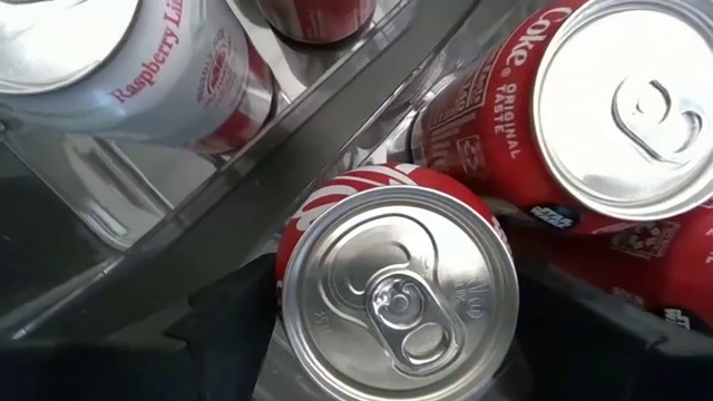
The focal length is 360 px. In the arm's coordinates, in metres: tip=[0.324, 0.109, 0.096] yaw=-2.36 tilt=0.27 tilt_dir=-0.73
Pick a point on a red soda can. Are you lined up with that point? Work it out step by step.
Red soda can: at (397, 295)
Going straight down, the gripper lands at: (393, 264)
Gap right in the picture ≈ -0.001 m
Gap up in the picture ≈ 0.000 m
Picture right, in the arm's axes = (cos(yaw), sin(yaw)) = (cos(-2.36), sin(-2.36)) = (-0.710, -0.704)
Picture up, in the arm's axes = (-sin(yaw), cos(yaw)) = (0.704, -0.710)
Move = gap right × picture right + gap up × picture up = -0.001 × (-0.710, -0.704) + 0.000 × (0.704, -0.710) = (0.001, 0.001) m
New position = tip + move = (0.324, 0.109) + (0.001, 0.001) = (0.325, 0.110) m
Distance to move = √(0.001² + 0.001²) = 0.001 m
Lined up (within 0.02 m)? 0.001 < 0.02, so yes
